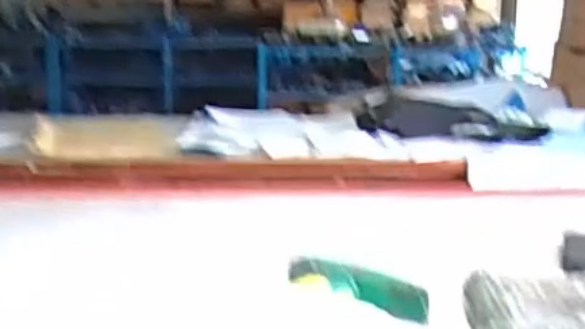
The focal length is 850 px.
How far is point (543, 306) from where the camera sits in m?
0.44

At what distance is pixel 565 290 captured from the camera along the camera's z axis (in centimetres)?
47.2

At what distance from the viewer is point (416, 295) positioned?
46.2cm

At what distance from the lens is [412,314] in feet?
1.53

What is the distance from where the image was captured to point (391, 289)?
47.1 cm

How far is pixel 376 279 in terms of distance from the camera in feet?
1.57
